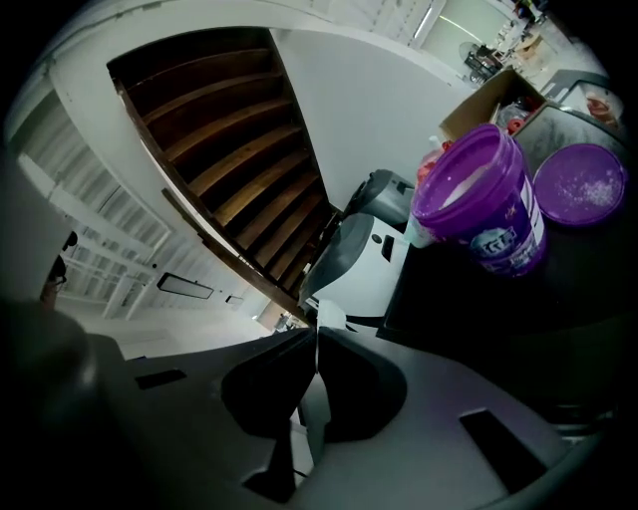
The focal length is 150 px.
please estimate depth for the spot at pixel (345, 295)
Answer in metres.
around 0.59 meters
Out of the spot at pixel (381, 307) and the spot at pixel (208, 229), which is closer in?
the spot at pixel (381, 307)
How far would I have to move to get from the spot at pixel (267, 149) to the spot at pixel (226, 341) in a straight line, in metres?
around 3.94 meters
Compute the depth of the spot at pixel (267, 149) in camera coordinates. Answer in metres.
around 1.07 meters
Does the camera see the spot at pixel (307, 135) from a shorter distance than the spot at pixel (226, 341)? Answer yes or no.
yes
